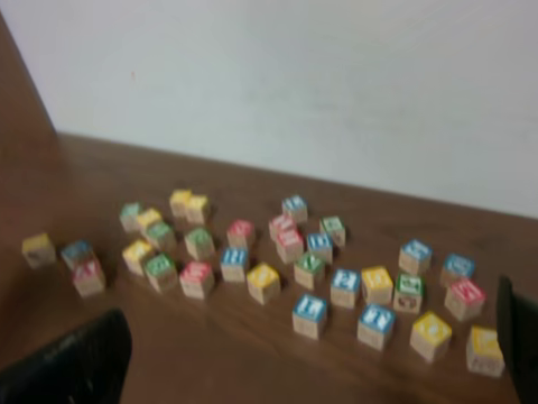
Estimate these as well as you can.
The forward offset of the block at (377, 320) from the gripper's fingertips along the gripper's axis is 227 millimeters.
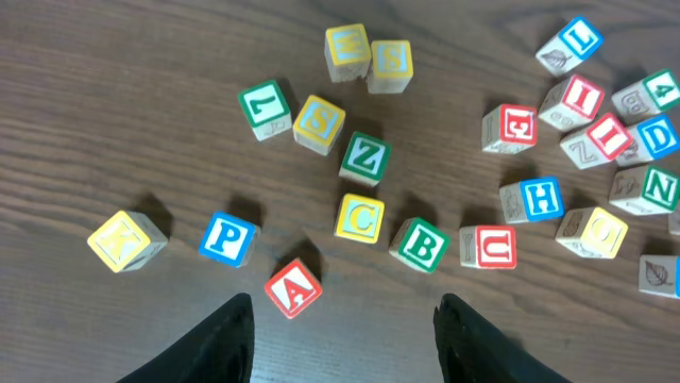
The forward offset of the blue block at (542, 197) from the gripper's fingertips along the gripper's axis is 159 millimeters.
